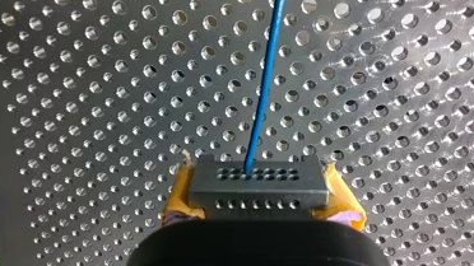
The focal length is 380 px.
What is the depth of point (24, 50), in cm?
27.3
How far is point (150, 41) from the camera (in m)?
0.258
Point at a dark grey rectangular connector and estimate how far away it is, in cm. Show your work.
Position in the image: (278, 192)
Opposite edges: (190, 187), (326, 188)
Span in pixels = √((326 - 190)² + (188 - 187)²) = 136 px
Real span ≈ 4.1 cm
Distance = focal length × real span / span in pixels = 380 × 4.1 / 136 = 11.5 cm
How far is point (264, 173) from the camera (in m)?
0.121
